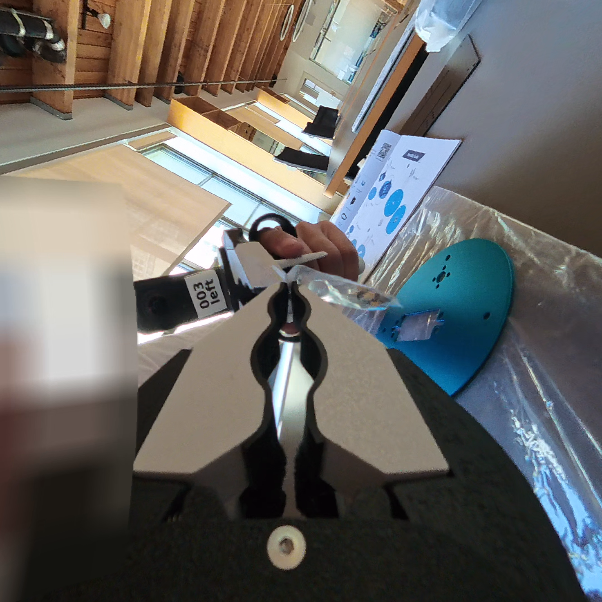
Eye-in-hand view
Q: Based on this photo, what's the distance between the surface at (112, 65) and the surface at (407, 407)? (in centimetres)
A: ~539.2 cm
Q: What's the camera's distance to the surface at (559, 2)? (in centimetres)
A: ~25.8 cm
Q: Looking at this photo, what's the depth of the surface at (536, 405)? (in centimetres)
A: ~12.0 cm
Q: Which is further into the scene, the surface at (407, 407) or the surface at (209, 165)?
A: the surface at (209, 165)
